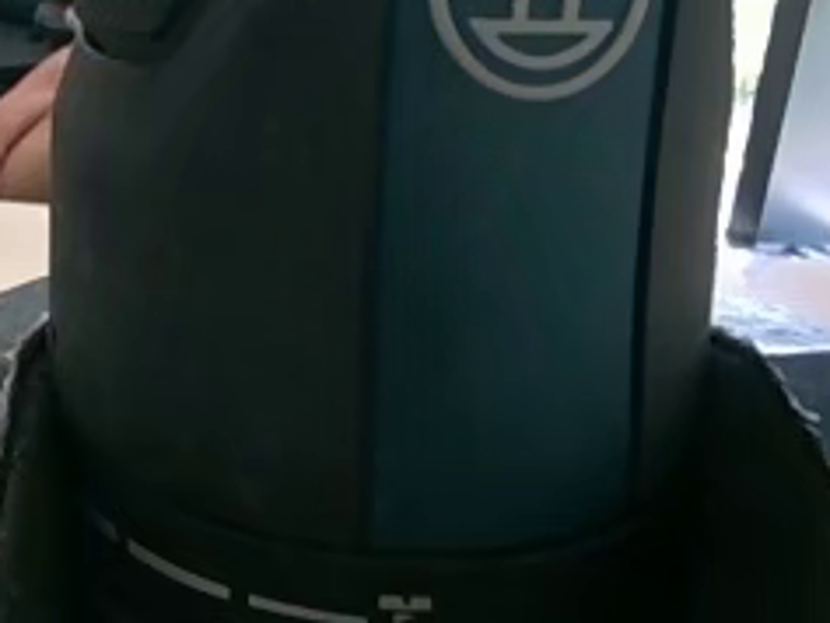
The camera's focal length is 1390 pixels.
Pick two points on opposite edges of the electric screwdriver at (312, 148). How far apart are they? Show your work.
Physical span ≈ 3.5 cm
Edge pixels: (56, 138), (718, 166)
Span in pixels = √((718 - 56)² + (166 - 138)²) = 663 px
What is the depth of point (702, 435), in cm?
8.0
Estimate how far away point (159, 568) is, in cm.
7.5
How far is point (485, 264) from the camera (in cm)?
6.7
